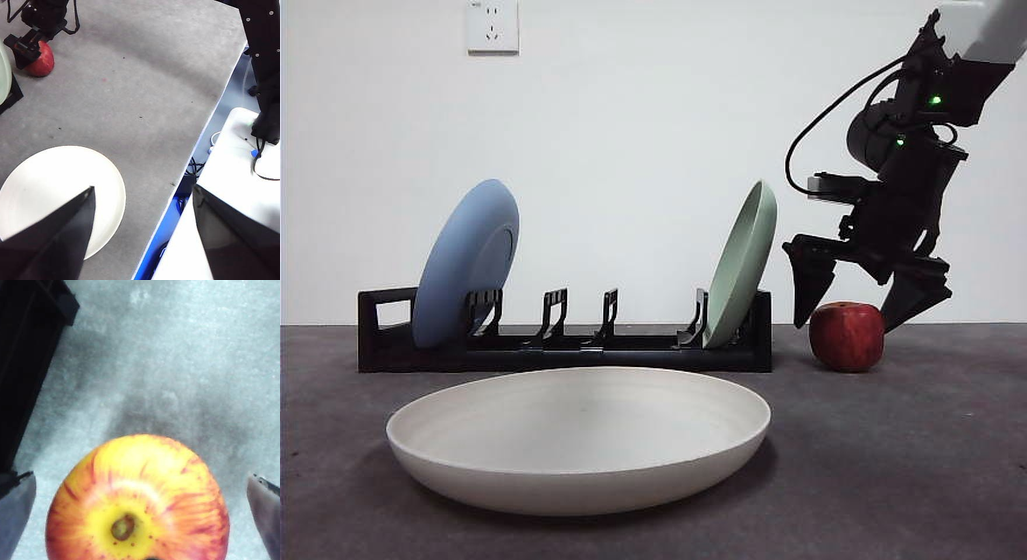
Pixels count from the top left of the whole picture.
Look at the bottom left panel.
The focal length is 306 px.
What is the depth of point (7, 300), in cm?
12.9
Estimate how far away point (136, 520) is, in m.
0.106
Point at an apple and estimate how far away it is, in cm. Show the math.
Location: (138, 512)
Edge pixels: (50, 509), (226, 509)
Apparent span = 226 - 50 = 176 px
Physical span ≈ 6.5 cm
Distance = focal length * physical span / apparent span = 306 * 6.5 / 176 = 11.3 cm
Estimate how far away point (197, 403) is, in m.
0.171
